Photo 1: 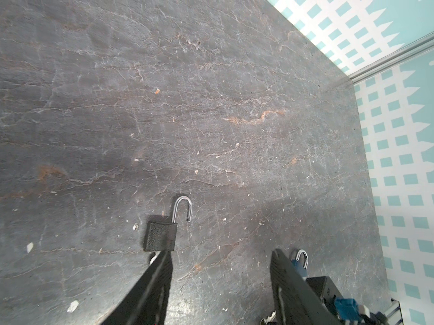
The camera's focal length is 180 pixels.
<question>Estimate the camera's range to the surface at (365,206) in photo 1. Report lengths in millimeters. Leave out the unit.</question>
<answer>545</answer>
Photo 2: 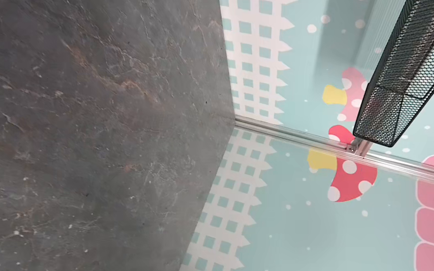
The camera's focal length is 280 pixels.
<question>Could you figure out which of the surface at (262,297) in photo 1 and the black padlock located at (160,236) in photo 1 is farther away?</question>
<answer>surface at (262,297) in photo 1</answer>
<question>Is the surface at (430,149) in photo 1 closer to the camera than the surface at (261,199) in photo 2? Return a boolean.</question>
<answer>true</answer>
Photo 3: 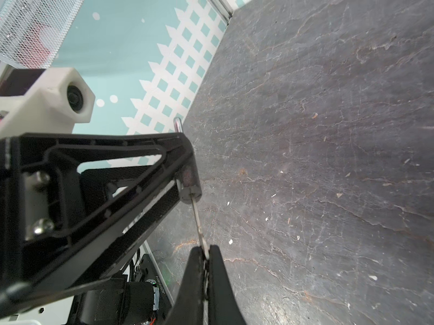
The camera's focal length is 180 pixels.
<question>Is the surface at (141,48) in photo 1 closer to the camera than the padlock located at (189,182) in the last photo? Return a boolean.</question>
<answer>false</answer>
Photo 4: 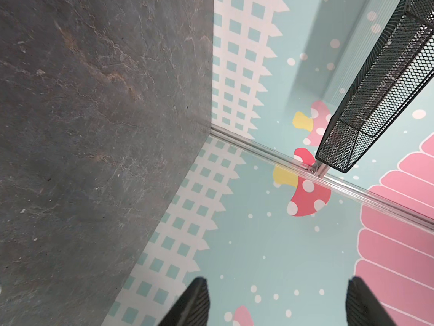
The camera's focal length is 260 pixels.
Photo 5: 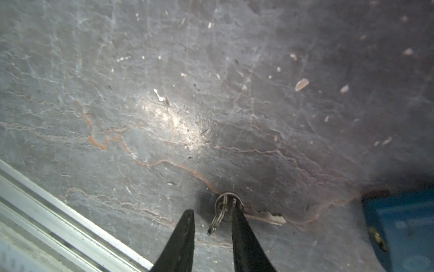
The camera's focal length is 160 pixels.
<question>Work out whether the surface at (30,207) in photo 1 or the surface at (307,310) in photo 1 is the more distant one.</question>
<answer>surface at (30,207) in photo 1</answer>
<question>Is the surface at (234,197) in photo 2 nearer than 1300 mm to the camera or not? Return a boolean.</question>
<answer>true</answer>
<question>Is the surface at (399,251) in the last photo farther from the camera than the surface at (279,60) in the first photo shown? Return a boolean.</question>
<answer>false</answer>
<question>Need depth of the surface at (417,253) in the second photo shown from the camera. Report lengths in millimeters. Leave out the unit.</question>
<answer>691</answer>
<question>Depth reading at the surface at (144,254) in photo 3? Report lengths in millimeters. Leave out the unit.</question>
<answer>448</answer>
